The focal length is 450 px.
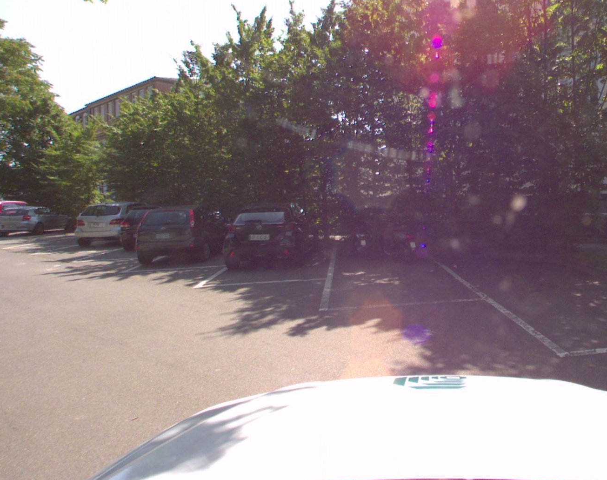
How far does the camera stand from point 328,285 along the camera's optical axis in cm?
829

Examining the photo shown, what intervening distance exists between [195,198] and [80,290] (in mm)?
10080

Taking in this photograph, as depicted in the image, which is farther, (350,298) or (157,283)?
(157,283)

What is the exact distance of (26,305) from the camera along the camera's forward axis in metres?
8.98

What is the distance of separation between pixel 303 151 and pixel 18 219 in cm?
1900

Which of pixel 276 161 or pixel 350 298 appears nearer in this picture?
pixel 350 298

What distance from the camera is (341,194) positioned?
45.2 ft

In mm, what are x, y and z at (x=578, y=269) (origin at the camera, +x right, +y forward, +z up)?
(5264, 7748, -619)

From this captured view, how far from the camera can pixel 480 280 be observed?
7720mm

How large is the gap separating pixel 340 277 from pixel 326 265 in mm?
1693

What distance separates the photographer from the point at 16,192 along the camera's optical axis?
3721 centimetres

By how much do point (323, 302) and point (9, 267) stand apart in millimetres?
10489

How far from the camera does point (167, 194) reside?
22.3 metres

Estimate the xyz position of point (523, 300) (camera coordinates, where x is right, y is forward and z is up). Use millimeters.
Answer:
(3160, 6037, -896)

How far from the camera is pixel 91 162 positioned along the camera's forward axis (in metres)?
26.0

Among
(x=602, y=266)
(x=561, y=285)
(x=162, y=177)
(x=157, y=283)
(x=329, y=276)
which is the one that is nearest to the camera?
(x=561, y=285)

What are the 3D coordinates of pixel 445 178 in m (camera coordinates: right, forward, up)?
(3.76, 11.40, 1.60)

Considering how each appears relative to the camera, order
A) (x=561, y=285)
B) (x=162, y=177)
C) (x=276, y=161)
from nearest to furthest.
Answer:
(x=561, y=285) < (x=276, y=161) < (x=162, y=177)

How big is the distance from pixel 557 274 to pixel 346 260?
16.7 ft

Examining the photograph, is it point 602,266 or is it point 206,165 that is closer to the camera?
point 602,266

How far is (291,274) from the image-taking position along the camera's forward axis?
32.3 feet

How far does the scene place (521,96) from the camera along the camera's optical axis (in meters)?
7.74

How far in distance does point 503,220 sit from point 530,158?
2050mm
